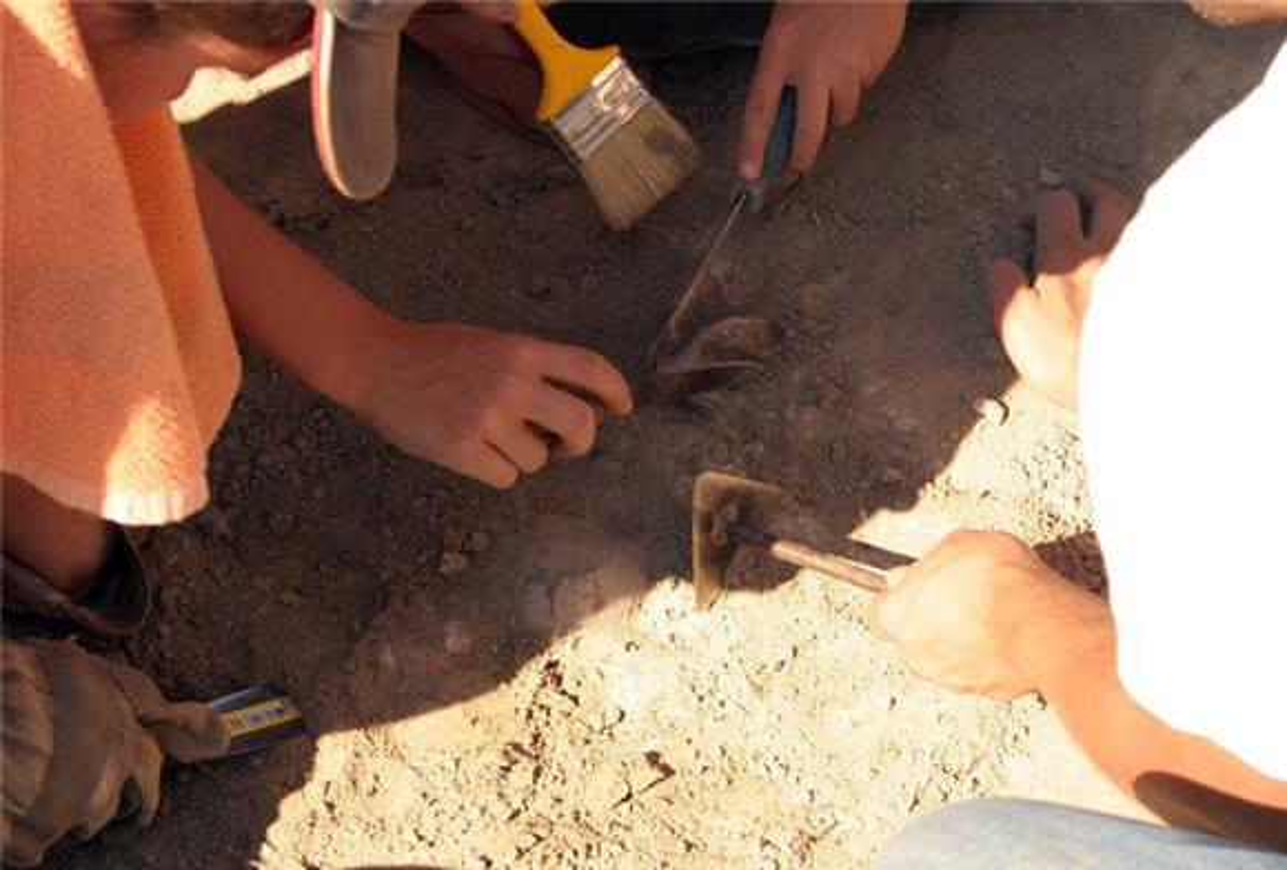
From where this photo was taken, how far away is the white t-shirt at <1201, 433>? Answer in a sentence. From the lens, the white t-shirt at <1201, 433> is about 984 mm away.
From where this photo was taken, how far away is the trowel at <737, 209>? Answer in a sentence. From the lens, the trowel at <737, 209> is about 1405 mm away.
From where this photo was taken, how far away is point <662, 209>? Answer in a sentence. From the lens, point <662, 209> is about 1489 mm away.
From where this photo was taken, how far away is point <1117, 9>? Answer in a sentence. From the lens, point <1117, 9> is about 1533 mm away.
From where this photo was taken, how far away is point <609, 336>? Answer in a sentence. From the lens, point <609, 336> is about 1451 mm away.
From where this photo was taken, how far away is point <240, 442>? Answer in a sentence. From the lens, point <240, 442> is about 1429 mm away.
